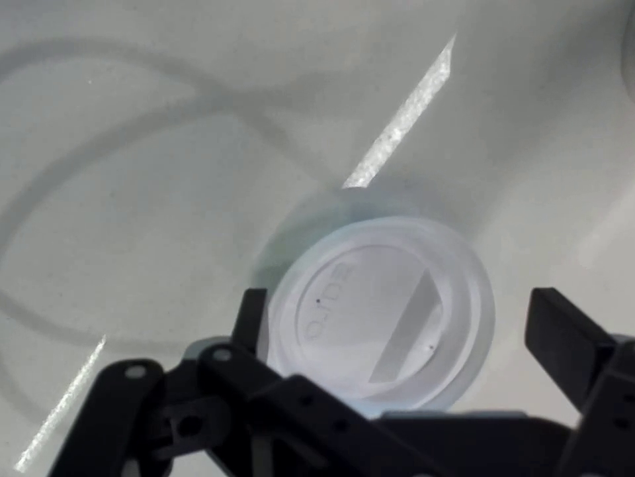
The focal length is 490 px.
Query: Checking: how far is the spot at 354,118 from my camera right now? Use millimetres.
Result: 173 millimetres
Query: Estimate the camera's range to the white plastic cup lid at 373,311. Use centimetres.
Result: 19.6 centimetres
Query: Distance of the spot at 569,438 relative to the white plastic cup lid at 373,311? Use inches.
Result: 4.6 inches
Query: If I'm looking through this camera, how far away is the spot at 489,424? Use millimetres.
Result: 95 millimetres
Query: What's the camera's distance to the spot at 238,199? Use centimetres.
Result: 17.2 centimetres
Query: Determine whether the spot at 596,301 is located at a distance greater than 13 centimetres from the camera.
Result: Yep
